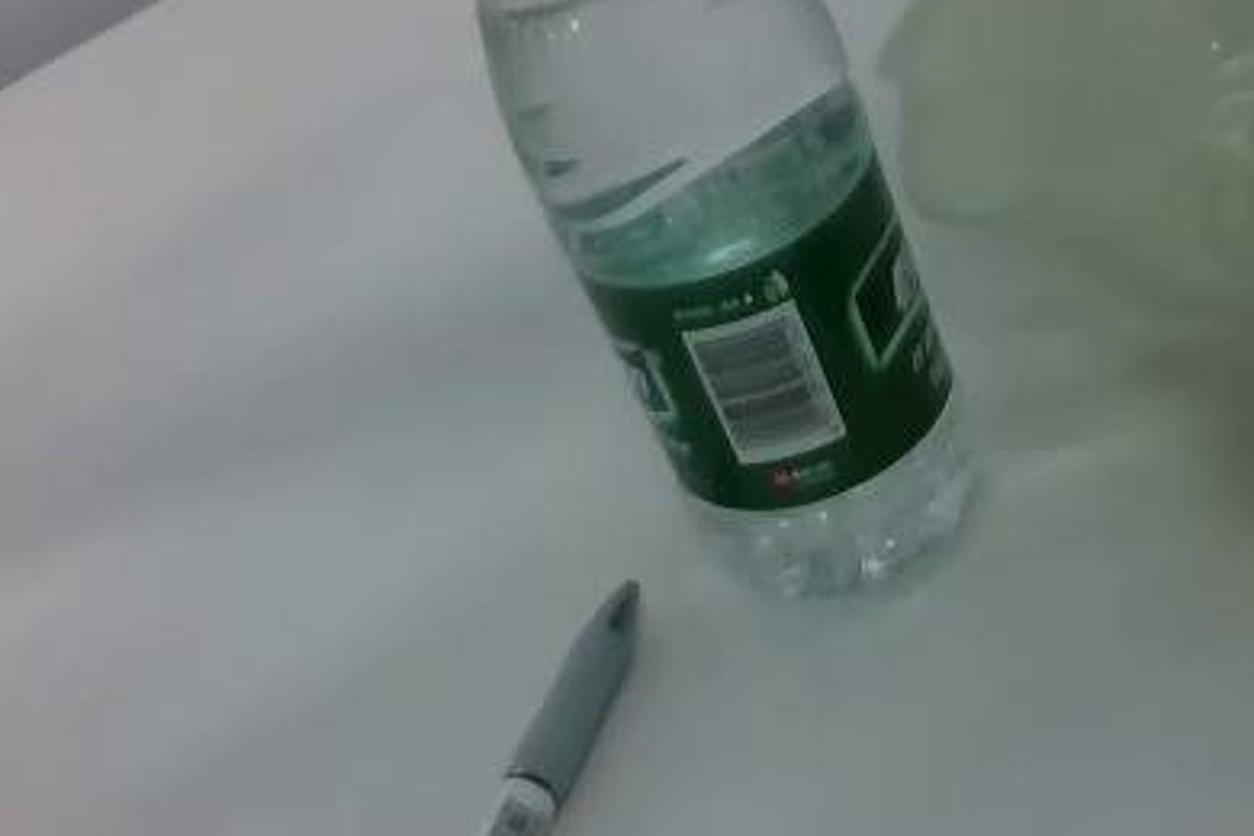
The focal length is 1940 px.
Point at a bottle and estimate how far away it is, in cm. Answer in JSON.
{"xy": [683, 117], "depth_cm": 31.6}
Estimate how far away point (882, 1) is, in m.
0.58
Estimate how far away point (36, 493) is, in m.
0.52
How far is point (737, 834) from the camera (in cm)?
34.9
